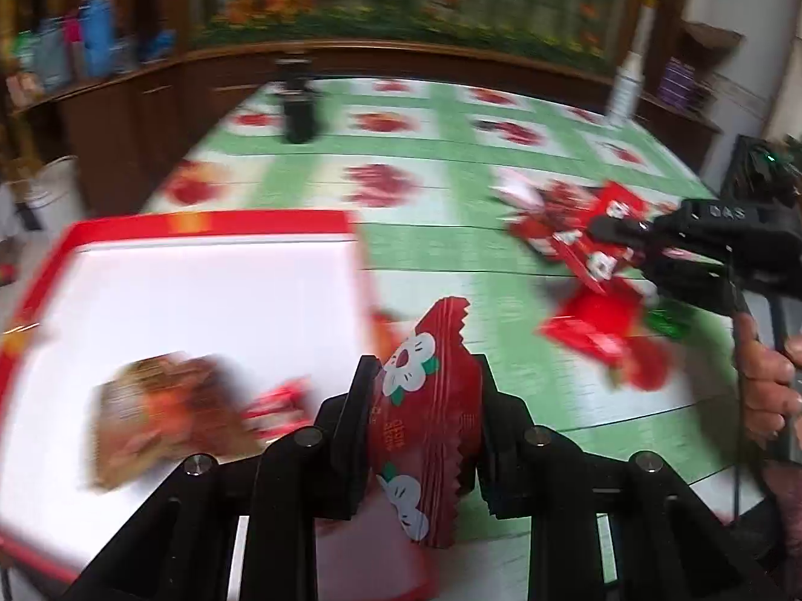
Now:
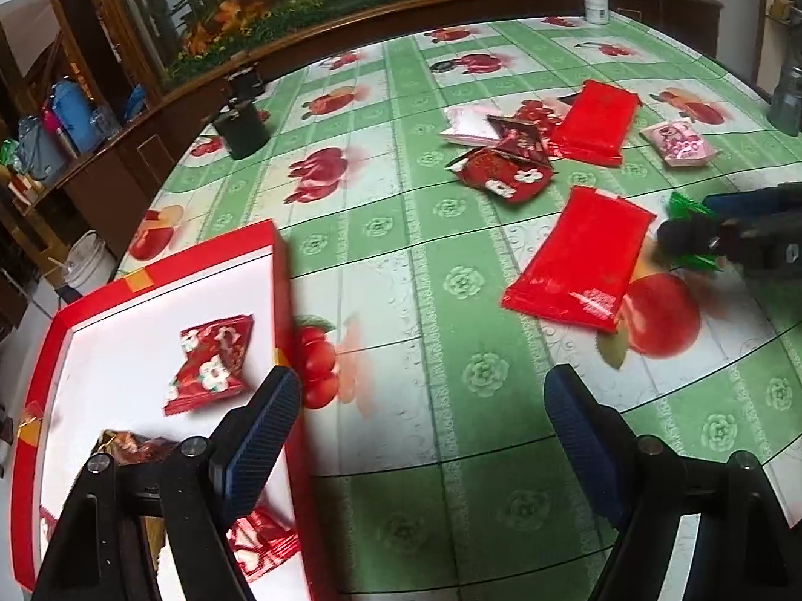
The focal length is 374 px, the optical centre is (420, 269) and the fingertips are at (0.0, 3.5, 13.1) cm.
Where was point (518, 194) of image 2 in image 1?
[558, 255]
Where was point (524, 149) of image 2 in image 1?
[561, 222]
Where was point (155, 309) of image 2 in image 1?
[198, 256]
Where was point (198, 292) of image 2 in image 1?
[254, 254]
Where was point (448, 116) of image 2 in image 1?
[493, 174]
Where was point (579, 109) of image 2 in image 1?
[602, 201]
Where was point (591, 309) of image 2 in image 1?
[600, 349]
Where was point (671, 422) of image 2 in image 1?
[649, 434]
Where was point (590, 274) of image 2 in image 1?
[603, 324]
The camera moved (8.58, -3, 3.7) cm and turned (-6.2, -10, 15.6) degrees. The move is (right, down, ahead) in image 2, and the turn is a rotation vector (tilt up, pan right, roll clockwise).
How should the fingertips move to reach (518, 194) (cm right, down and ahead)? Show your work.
Match in image 1: (558, 255)
Lens distortion: small
Without the rotation = (558, 255) rotated by (6.2, 10, -15.6) degrees = (624, 162)
Shift in x = 624 - 518 = 106 px
Pixels from centre = 624 - 420 = 204 px
Depth = (focal length · move right - pixels from centre · move ahead) / shift = (374 · 8.58 - 204 · 3.7) / 106 = (3208.92 - 754.8) / 106 = 2454.12 / 106 = 23.2 cm
Right of the camera ≈ 6.3 cm
Down from the camera ≈ -4.8 cm
Offset = (right, down, depth) - fingertips = (6.3, -4.8, 23.2) - (0.0, 3.5, 13.1) = (6.3, -8.3, 10.1) cm
Between the fingers? no
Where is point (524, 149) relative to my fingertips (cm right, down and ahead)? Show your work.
Match in image 1: (561, 222)
Lens distortion: small
Without the rotation = (561, 222) rotated by (6.2, 10, -15.6) degrees = (619, 125)
Shift in x = 619 - 524 = 95 px
Pixels from centre = 619 - 420 = 199 px
Depth = (focal length · move right - pixels from centre · move ahead) / shift = (374 · 8.58 - 199 · 3.7) / 95 = (3208.92 - 736.3) / 95 = 2472.62 / 95 = 26.0 cm
Right of the camera ≈ 7.7 cm
Down from the camera ≈ -8.9 cm
Offset = (right, down, depth) - fingertips = (7.7, -8.9, 26.0) - (0.0, 3.5, 13.1) = (7.7, -12.4, 12.9) cm
Between the fingers? no
